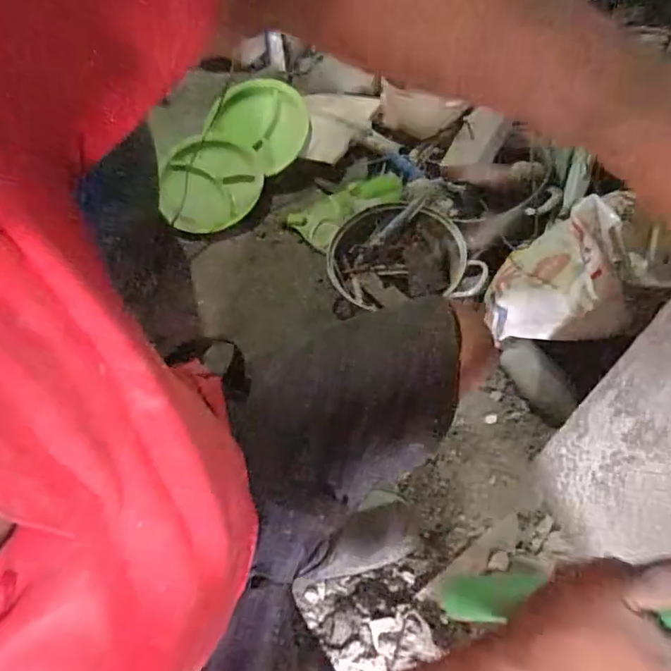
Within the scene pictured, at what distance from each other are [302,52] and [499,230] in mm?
757

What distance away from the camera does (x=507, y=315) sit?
34.34 inches

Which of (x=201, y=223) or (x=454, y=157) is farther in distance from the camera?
(x=201, y=223)

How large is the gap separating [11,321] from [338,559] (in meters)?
0.598

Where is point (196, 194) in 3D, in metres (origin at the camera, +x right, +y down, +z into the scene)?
(-0.307, -0.310, 1.218)

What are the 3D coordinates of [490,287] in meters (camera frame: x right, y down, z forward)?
(0.259, -0.080, 0.925)

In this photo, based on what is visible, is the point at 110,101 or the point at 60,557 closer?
the point at 60,557

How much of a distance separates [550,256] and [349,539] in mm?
509

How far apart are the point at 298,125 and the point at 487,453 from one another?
0.796 meters

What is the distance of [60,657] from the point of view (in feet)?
0.806

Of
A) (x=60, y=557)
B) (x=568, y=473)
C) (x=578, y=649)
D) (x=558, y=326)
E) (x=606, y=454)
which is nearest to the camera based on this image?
(x=60, y=557)

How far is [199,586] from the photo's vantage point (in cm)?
37.4

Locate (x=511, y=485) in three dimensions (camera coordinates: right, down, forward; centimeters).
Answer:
(26.3, 22.5, 82.5)

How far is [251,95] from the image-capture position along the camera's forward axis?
1.214 metres

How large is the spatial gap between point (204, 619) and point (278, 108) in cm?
108.1

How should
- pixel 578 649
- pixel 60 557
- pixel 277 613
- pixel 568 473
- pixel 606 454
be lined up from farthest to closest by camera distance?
pixel 568 473 → pixel 606 454 → pixel 277 613 → pixel 578 649 → pixel 60 557

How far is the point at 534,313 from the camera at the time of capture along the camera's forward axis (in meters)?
0.820

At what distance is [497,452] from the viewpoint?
0.860 metres

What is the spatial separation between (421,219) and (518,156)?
216 mm

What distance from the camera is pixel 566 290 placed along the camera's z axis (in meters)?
0.763

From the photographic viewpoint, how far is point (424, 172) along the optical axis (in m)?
1.072

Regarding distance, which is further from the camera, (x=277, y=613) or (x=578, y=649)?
(x=277, y=613)

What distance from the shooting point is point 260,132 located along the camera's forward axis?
3.994 ft
